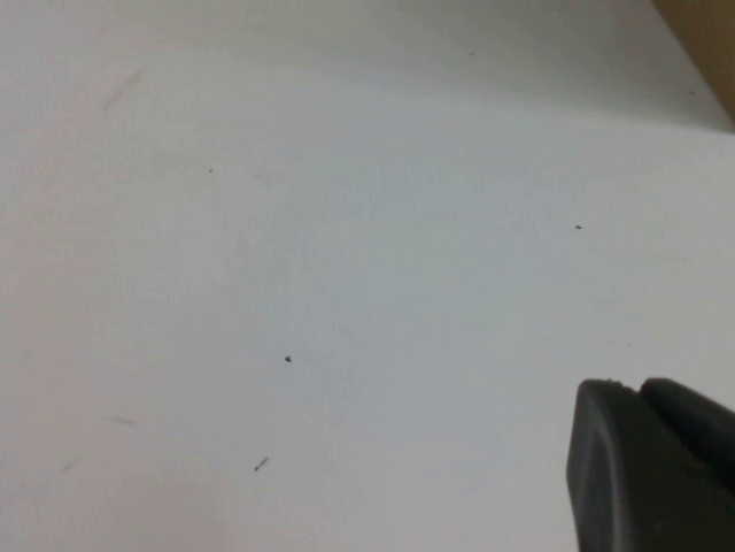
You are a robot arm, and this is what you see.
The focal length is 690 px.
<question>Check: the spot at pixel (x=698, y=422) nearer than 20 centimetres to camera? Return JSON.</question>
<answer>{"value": true}</answer>
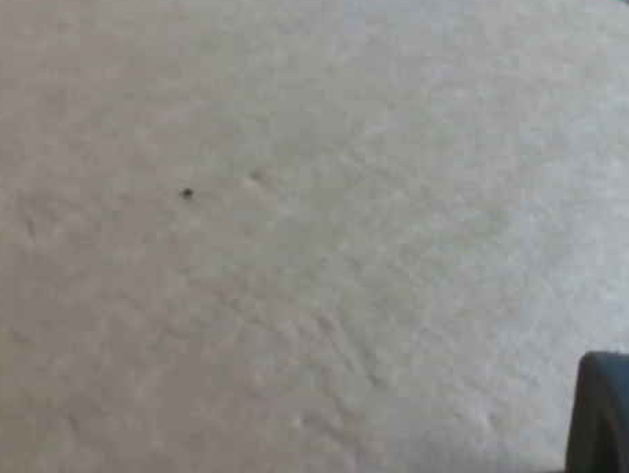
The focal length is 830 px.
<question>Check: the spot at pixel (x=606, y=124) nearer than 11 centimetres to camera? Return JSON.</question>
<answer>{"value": false}</answer>
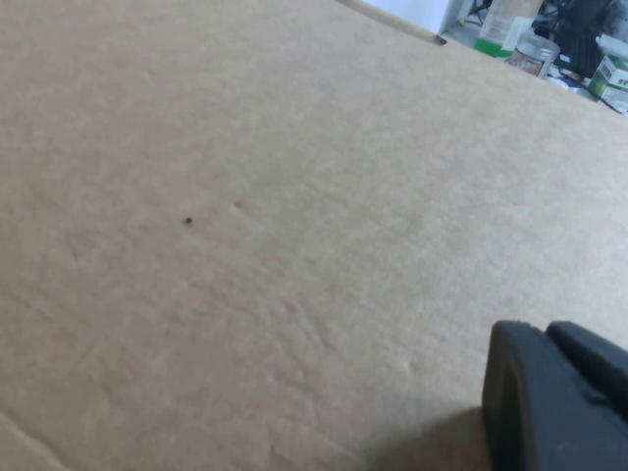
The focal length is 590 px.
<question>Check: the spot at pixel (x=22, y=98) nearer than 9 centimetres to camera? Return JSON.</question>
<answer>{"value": false}</answer>
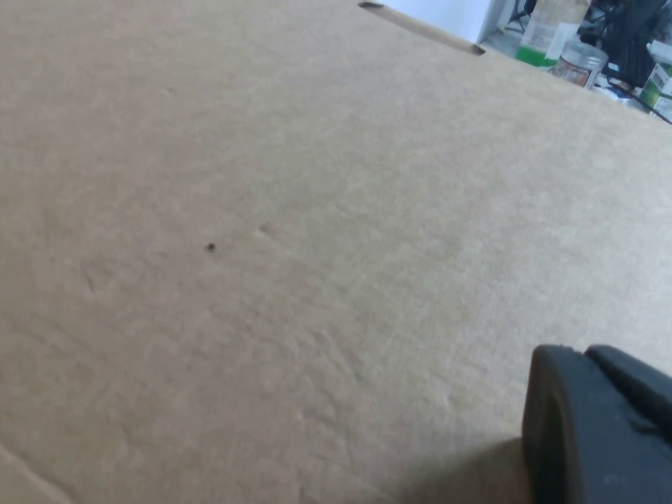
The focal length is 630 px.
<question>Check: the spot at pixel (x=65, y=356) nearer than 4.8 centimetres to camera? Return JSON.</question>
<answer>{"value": false}</answer>
